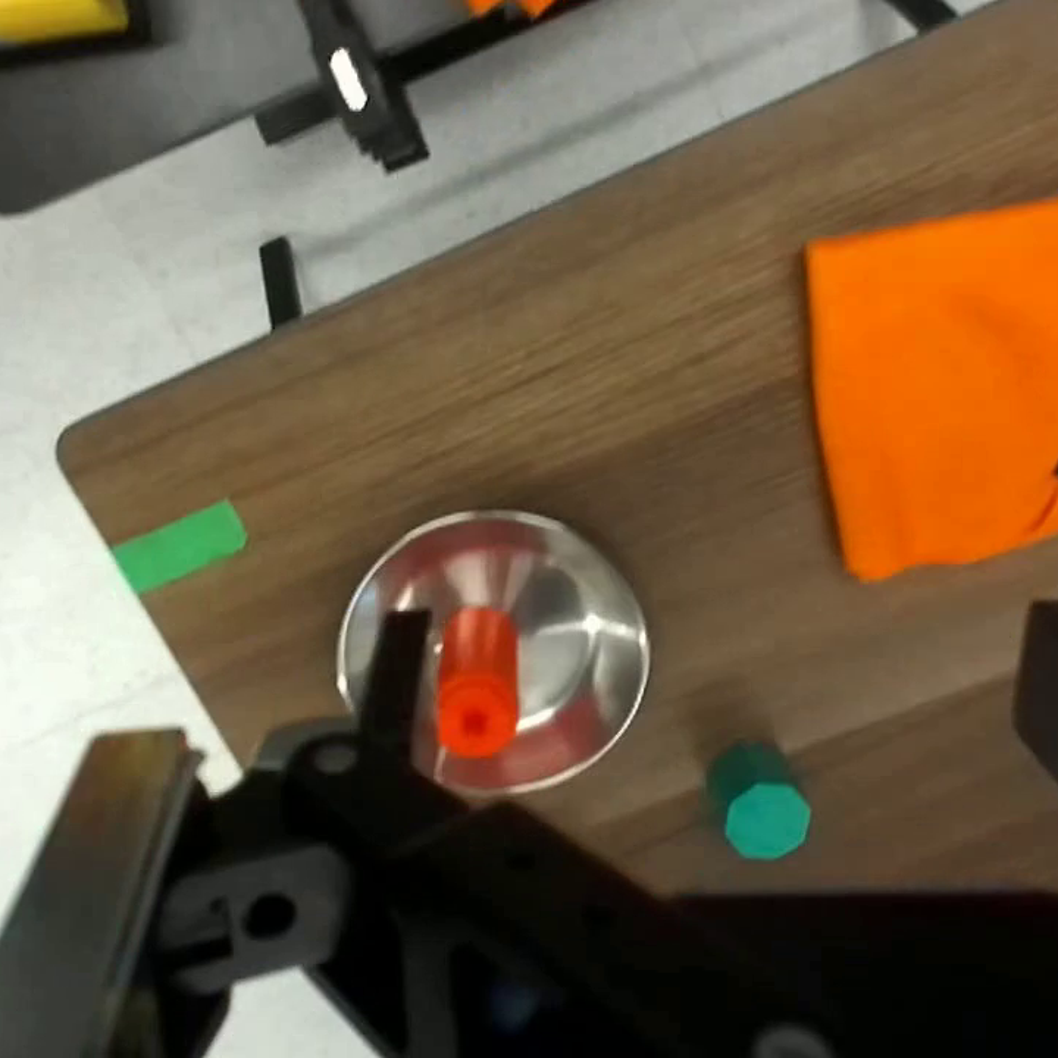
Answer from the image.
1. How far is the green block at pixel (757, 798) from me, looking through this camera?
0.486 m
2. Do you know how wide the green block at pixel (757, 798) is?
0.038 m
